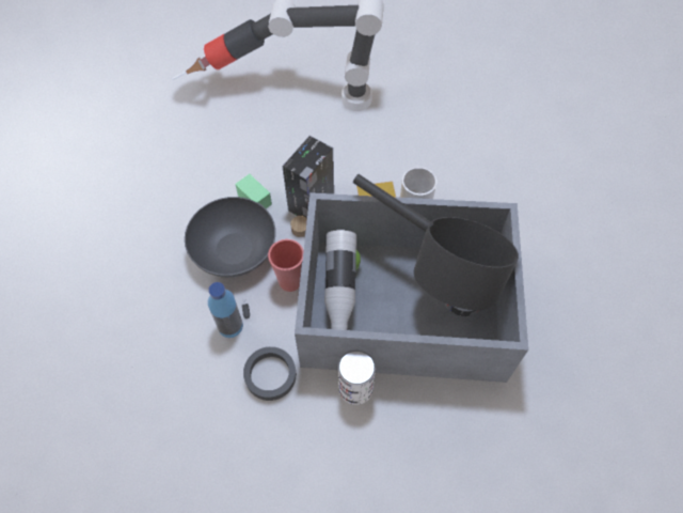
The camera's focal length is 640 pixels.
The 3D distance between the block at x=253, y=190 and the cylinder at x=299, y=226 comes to 0.4 feet.
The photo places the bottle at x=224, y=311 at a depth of 3.9 feet.
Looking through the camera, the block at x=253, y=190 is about 4.7 feet away.
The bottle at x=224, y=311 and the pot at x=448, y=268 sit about 1.4 feet from each other.
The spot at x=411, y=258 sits 4.6 feet from the camera.
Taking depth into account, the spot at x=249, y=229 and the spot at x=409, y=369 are 1.5 feet apart.
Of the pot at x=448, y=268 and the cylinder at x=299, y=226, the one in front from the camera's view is the pot.
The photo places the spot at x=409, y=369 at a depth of 4.0 feet.
